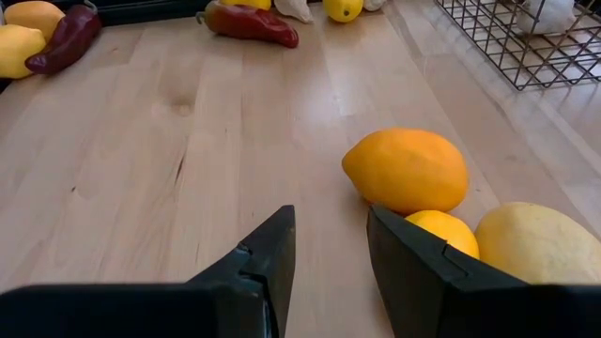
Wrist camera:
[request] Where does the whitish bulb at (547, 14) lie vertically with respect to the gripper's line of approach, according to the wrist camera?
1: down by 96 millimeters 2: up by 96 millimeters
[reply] 2: up by 96 millimeters
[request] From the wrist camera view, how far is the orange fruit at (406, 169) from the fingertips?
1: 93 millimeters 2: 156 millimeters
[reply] 1: 93 millimeters
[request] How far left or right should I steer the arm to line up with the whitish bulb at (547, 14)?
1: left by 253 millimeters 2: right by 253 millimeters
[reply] 2: right by 253 millimeters
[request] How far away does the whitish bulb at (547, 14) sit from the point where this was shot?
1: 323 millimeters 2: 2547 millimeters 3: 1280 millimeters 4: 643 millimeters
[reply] 1: 323 millimeters
